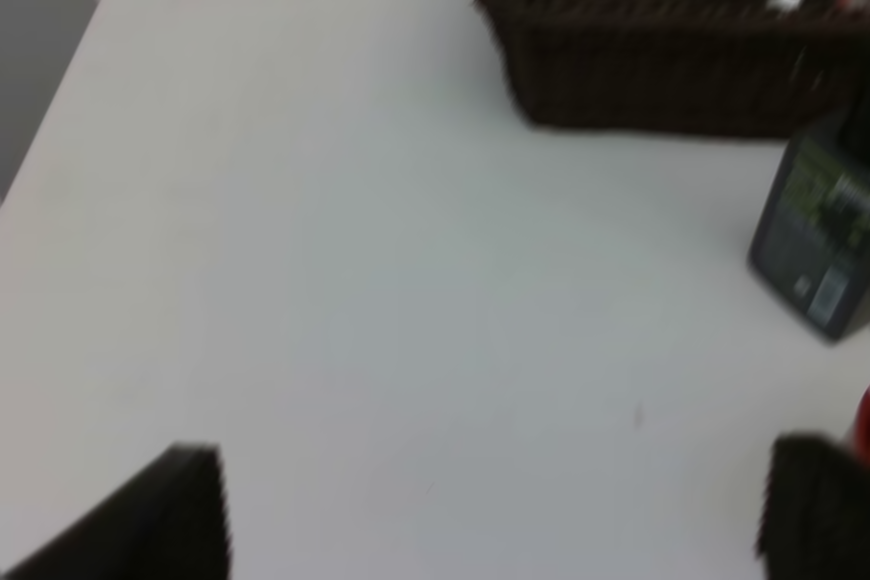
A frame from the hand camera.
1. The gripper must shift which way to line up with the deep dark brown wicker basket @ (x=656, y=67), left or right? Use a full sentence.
The deep dark brown wicker basket @ (x=656, y=67) is positioned to the gripper's right.
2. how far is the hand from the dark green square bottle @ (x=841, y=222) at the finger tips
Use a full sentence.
Measured at the fingertips, my distance to the dark green square bottle @ (x=841, y=222) is 32.8 cm.
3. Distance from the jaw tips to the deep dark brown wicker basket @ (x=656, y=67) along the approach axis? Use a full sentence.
Along where the gripper points, the separation between its tips and the deep dark brown wicker basket @ (x=656, y=67) is 39.6 cm.
